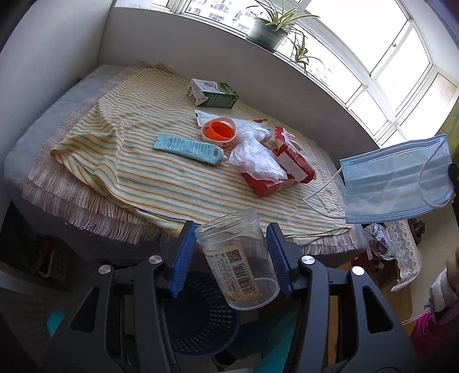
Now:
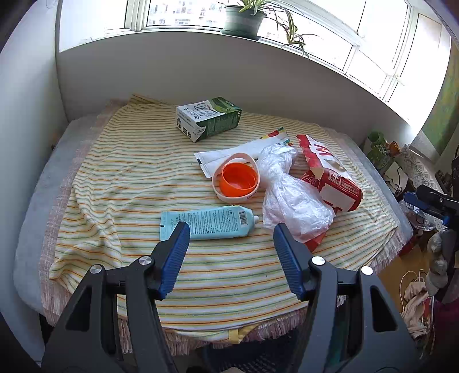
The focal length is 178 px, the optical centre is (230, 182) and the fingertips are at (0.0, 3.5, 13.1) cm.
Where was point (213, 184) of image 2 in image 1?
[202, 130]
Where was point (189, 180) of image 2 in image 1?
[185, 123]
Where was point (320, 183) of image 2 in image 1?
[278, 150]
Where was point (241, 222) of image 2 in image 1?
[214, 155]
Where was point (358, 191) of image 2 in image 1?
[312, 170]
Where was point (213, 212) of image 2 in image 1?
[196, 142]
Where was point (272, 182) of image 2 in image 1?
[244, 139]
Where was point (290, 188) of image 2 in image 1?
[256, 146]
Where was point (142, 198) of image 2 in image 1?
[148, 122]
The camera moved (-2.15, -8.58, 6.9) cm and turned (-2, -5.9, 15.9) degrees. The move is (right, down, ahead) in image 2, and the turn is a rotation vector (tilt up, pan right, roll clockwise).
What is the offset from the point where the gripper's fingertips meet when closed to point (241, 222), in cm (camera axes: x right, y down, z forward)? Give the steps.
In image 1: (214, 155)
Lens distortion: small
Without the rotation = (214, 155) rotated by (2, 5.9, -15.9) degrees = (224, 152)
Shift in y = 152 - 222 = -70 px
Pixels from centre = 152 - 182 = -30 px
Depth = (focal length · move down - pixels from centre · move ahead) / shift = (178 · (-8.58) - (-30) · 6.9) / (-70) = (-1527.24 - (-207)) / (-70) = -1320.24 / (-70) = 18.9 cm
Right of the camera = (x - centre x) · depth / focal length = (241 - 230) · 18.9 / 178 = 1.2 cm
Down from the camera = (y - centre y) · depth / focal length = (222 - 182) · 18.9 / 178 = 4.2 cm
Offset = (right, down, depth) - fingertips = (1.2, 4.2, 18.9) - (0.0, 3.5, 13.1) = (1.2, 0.7, 5.8) cm
Between the fingers? no
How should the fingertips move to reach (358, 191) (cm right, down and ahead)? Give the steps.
In image 1: (312, 170)
Lens distortion: too large to triangulate
Estimated depth ≈ 20.2 cm
Right of the camera ≈ 18.0 cm
Down from the camera ≈ 1.2 cm
Offset = (right, down, depth) - fingertips = (18.0, 1.2, 20.2) - (0.0, 3.5, 13.1) = (18.0, -2.3, 7.1) cm
Between the fingers? no
